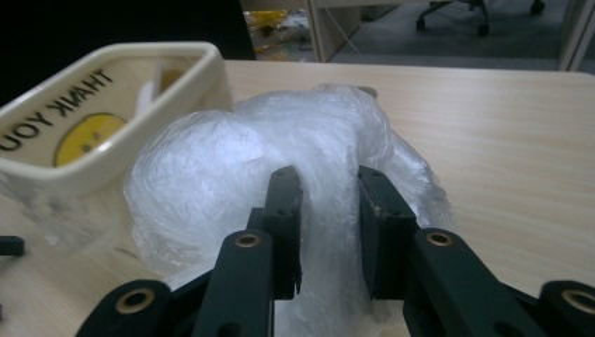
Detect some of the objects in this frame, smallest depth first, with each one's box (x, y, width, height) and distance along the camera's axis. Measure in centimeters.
white plastic basket: [0, 42, 233, 155]; 28.8 cm
black monitor: [0, 0, 255, 107]; 99.5 cm

